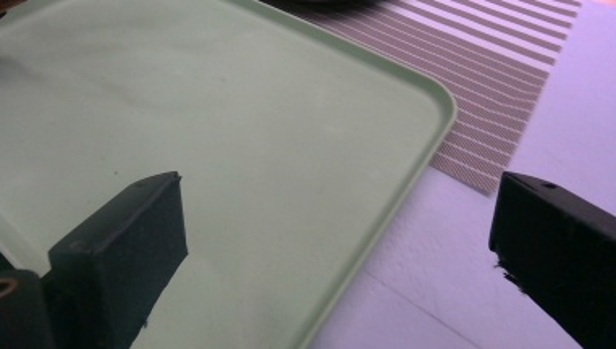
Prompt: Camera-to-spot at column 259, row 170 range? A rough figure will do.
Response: 23 cm.

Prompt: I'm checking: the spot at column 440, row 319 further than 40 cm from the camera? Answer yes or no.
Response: No.

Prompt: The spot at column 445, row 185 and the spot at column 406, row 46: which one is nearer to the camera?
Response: The spot at column 445, row 185.

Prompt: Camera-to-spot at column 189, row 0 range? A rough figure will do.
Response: 34 cm.

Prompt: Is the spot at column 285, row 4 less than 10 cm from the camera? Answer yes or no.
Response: No.

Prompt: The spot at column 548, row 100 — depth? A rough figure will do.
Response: 28 cm.

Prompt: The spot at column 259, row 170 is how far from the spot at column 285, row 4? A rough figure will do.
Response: 20 cm.

